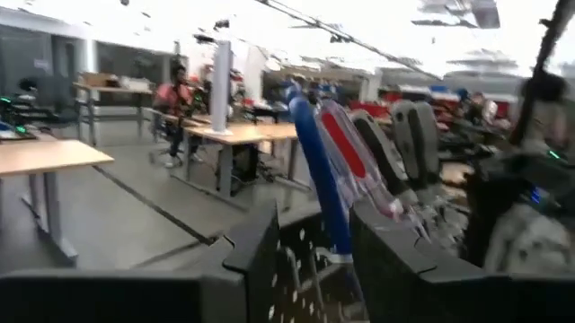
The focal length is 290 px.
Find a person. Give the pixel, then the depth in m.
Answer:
(172, 90), 3.694 m

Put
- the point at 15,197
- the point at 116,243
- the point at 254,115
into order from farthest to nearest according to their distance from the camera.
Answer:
1. the point at 254,115
2. the point at 15,197
3. the point at 116,243

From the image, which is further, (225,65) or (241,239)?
(225,65)

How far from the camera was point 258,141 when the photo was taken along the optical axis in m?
3.006

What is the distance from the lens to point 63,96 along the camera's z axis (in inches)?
170.22

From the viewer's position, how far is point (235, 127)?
3.434 m

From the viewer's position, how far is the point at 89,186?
327.8 centimetres

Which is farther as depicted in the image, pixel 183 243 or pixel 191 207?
pixel 191 207

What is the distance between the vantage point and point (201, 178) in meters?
3.712

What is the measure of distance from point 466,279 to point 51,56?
5.690m

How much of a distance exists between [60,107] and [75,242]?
3.120m

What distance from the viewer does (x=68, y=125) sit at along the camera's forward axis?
4.389 m

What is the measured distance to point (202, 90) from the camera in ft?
12.027

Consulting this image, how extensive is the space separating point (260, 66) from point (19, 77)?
335.6cm

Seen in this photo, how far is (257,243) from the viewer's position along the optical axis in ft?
0.230

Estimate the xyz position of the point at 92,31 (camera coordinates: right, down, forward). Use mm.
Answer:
(-3019, -2031, 4420)

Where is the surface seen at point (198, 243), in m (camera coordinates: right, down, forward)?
(-0.770, 0.672, 2.446)

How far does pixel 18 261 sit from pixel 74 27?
150.70 inches
